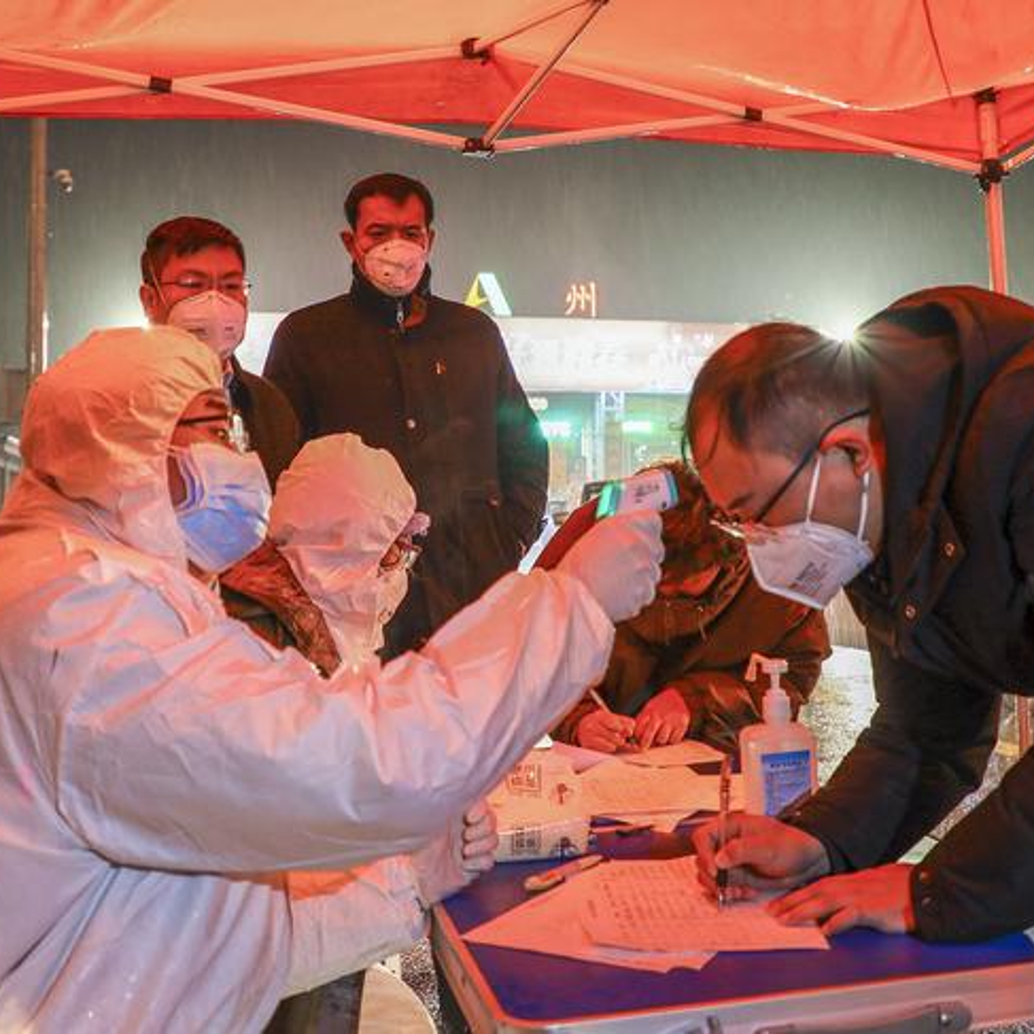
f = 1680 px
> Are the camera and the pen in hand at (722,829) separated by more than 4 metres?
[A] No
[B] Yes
A
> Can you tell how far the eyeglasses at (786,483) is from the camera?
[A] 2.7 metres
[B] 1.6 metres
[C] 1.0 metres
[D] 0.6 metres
B
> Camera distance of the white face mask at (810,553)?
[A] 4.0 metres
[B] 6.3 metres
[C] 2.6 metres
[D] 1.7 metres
D
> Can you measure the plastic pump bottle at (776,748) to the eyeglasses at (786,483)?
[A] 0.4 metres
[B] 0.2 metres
A
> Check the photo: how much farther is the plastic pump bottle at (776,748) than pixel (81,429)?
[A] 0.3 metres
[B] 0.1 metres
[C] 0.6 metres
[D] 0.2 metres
A
